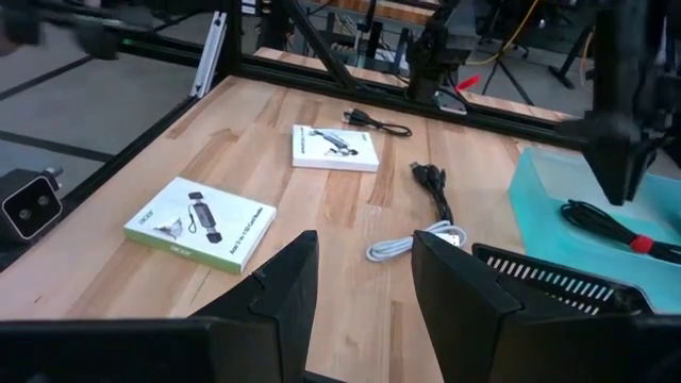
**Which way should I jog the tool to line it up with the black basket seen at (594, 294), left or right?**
Right.

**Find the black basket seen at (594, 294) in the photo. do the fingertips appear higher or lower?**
The fingertips are higher in the photo.

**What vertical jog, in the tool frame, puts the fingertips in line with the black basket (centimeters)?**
14.2 cm down in the tool frame.

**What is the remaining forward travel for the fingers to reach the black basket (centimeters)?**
Close to 16.6 cm.

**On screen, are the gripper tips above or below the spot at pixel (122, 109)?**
In the picture, the gripper tips are below the spot at pixel (122, 109).

